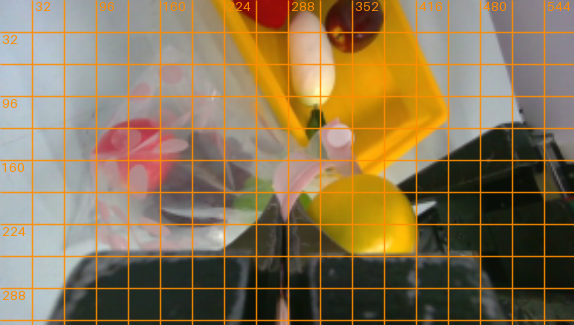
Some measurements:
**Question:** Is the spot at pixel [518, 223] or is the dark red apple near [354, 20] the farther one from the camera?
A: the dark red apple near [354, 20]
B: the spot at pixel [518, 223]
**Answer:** A: the dark red apple near [354, 20]

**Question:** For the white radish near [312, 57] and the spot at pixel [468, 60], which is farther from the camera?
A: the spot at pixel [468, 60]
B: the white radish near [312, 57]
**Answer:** A: the spot at pixel [468, 60]

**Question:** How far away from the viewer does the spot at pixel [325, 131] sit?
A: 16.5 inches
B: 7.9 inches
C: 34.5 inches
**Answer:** B: 7.9 inches

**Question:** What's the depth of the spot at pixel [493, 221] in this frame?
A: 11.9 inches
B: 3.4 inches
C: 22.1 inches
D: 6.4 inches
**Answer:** D: 6.4 inches

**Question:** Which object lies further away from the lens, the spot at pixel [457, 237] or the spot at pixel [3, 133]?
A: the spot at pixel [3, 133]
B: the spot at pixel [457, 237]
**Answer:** A: the spot at pixel [3, 133]

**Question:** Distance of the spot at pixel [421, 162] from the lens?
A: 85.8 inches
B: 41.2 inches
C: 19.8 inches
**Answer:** C: 19.8 inches

